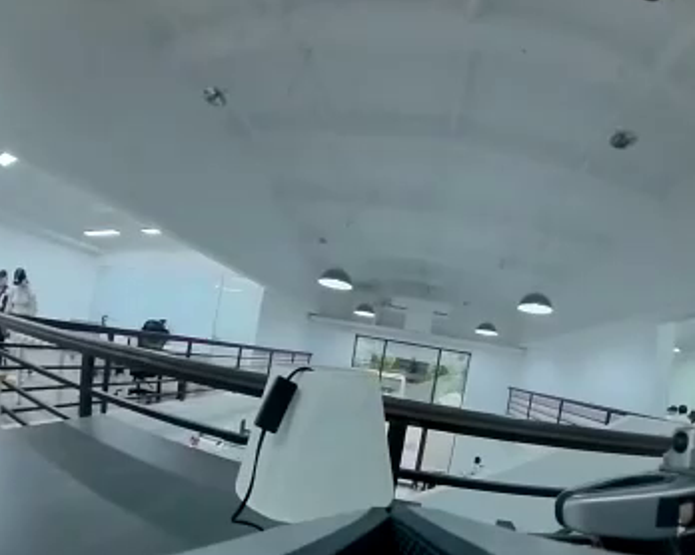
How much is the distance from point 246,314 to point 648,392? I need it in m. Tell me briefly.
Measured in 3D, the distance from point 246,314 to point 648,392 is 6.43 m.

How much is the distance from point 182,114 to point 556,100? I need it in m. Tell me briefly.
Measured in 3D, the distance from point 182,114 to point 556,100 is 3.48 m.

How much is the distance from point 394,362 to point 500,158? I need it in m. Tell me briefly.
Measured in 3D, the distance from point 394,362 to point 500,158 is 4.29 m.

